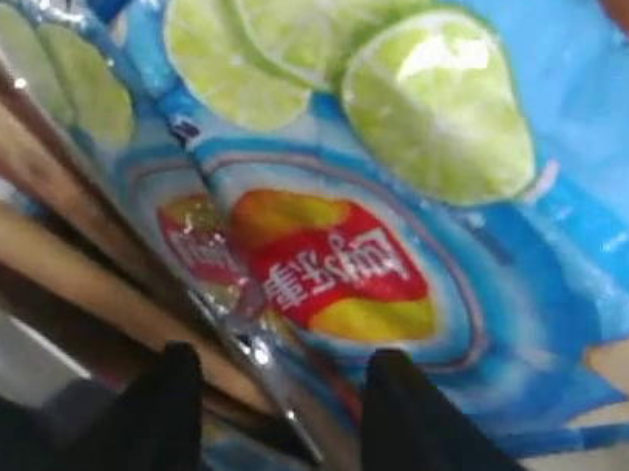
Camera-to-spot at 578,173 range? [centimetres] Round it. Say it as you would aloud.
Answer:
ten centimetres
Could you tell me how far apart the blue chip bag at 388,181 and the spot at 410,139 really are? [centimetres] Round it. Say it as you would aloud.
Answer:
one centimetre
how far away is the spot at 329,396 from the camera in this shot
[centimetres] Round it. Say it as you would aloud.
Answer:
fifteen centimetres
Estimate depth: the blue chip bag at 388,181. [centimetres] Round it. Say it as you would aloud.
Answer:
ten centimetres
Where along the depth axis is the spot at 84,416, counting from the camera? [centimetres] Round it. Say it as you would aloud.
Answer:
twelve centimetres
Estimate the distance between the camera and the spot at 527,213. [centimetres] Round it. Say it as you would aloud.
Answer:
ten centimetres
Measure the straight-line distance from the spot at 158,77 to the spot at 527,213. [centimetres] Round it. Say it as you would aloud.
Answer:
six centimetres
